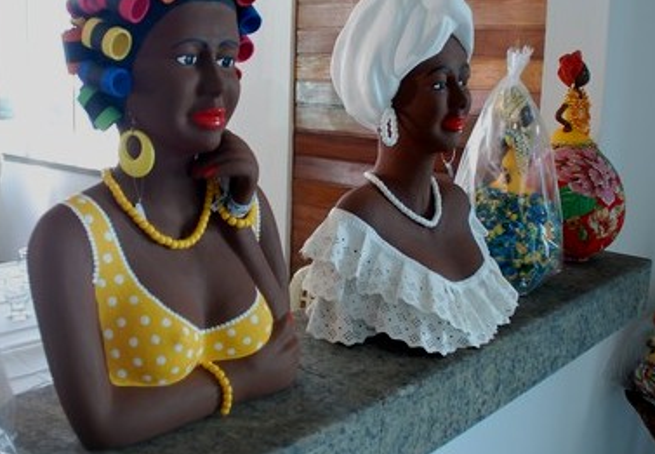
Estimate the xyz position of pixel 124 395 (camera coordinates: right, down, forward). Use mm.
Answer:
(-186, 154, 777)

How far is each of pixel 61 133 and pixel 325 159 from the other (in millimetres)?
1723

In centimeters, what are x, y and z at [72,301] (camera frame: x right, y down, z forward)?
(-22, 6, 73)

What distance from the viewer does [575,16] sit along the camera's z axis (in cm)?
177

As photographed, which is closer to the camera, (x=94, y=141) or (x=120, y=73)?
(x=120, y=73)

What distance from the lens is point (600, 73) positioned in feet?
5.68

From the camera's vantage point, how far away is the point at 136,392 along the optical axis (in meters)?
0.79

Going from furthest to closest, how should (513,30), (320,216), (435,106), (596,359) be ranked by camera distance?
(320,216) > (513,30) > (596,359) > (435,106)

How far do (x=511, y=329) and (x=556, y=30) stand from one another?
0.85m

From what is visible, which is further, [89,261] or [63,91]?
[63,91]

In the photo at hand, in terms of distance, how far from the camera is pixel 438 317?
3.48 feet

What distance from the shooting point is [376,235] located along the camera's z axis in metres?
1.08

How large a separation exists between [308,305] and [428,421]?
235 mm

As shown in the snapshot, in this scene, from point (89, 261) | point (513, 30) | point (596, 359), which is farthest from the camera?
point (513, 30)

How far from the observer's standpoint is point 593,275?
1.54 meters

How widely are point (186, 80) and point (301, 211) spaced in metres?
1.78

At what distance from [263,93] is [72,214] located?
1.91m

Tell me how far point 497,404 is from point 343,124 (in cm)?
139

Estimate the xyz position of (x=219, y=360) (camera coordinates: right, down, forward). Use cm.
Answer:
(-11, 14, 87)

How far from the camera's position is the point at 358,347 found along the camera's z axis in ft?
3.58

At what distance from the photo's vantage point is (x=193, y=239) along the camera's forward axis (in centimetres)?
85

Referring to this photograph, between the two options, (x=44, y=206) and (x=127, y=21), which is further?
(x=44, y=206)

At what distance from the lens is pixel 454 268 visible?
1145mm
